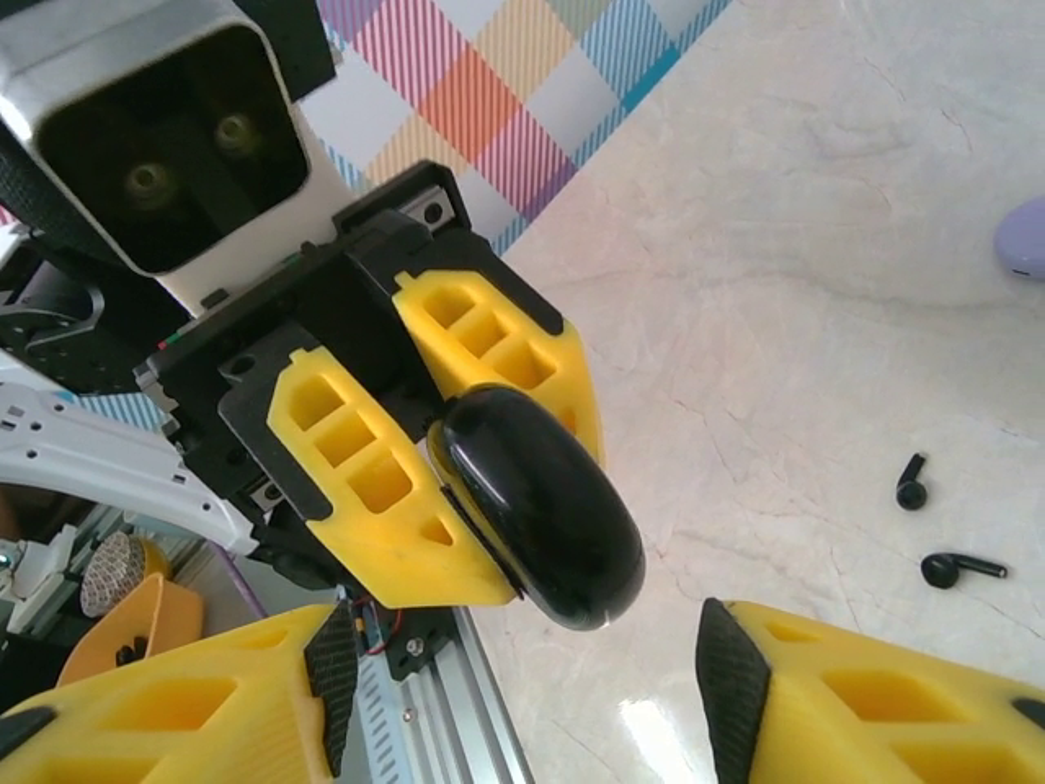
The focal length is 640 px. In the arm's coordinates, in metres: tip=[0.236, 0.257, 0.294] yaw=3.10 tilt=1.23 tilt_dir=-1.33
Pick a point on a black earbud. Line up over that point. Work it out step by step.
Black earbud: pixel (941, 567)
Where the gripper would land: below the image
Gap right in the image ≈ 0.038 m
Gap up in the image ≈ 0.094 m
Image right, in the arm's axes = (cos(yaw), sin(yaw)) = (cos(3.10), sin(3.10)) = (-0.999, 0.042)
Image up, in the arm's axes = (-sin(yaw), cos(yaw)) = (-0.042, -0.999)
Move = gap right × image right + gap up × image up = 0.038 × (-0.999, 0.042) + 0.094 × (-0.042, -0.999) = (-0.042, -0.092) m
Goal = tip + move = (0.236, 0.257) + (-0.042, -0.092) = (0.194, 0.165) m
Length of the move = √((-0.042)² + (-0.092)²) = 0.101 m
Already lined up (within 0.02 m)? 0.101 ≥ 0.02, so no
